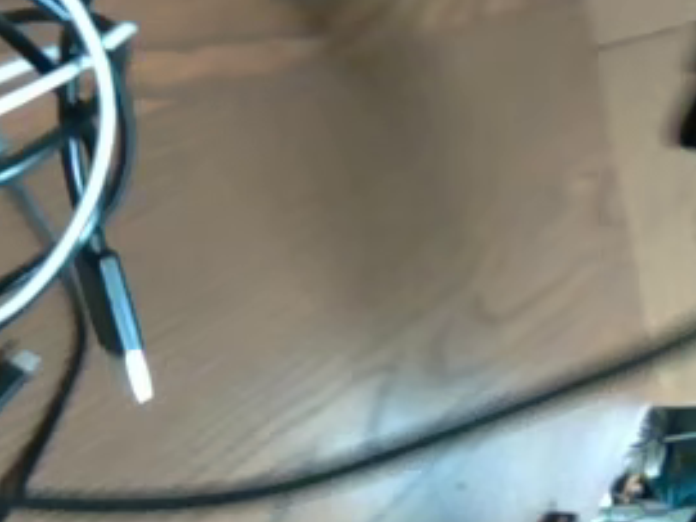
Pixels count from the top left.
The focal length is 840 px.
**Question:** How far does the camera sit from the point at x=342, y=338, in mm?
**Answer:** around 456 mm

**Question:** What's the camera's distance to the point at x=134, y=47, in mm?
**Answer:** around 349 mm

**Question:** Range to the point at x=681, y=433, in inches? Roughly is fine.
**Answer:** around 111 in

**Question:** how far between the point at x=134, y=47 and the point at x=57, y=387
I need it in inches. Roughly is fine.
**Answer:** around 6 in

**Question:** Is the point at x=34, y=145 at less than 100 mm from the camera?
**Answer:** no

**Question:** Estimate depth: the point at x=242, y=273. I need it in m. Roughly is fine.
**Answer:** around 0.39 m

